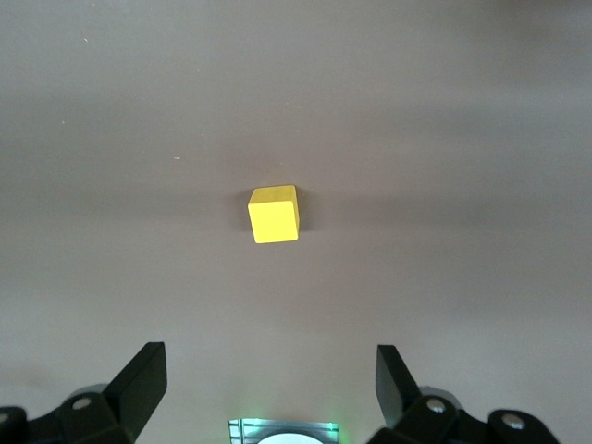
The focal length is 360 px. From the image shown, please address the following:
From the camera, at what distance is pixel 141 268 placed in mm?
490

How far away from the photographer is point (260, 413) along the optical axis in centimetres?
62.2

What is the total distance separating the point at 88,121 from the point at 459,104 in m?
0.407

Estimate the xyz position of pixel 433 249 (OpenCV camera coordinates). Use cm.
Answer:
(17.2, 3.3, 45.6)

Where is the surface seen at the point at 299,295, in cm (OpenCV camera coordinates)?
(0.1, 10.0, 49.9)

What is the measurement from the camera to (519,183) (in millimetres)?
411

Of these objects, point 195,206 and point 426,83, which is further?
point 195,206

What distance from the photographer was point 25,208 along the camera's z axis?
1.490 ft

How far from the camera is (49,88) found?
38.4cm

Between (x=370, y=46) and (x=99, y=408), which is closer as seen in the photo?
(x=99, y=408)

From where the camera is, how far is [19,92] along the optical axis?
38.8 centimetres

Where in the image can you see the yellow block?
(274, 215)

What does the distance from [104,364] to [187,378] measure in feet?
0.444

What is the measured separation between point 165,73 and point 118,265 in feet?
0.870

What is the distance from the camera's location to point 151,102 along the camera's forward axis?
387 millimetres

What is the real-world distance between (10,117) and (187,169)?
0.668ft

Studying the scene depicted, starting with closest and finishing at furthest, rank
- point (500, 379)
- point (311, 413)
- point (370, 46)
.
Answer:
1. point (370, 46)
2. point (500, 379)
3. point (311, 413)

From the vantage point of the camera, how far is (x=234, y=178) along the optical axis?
16.70 inches
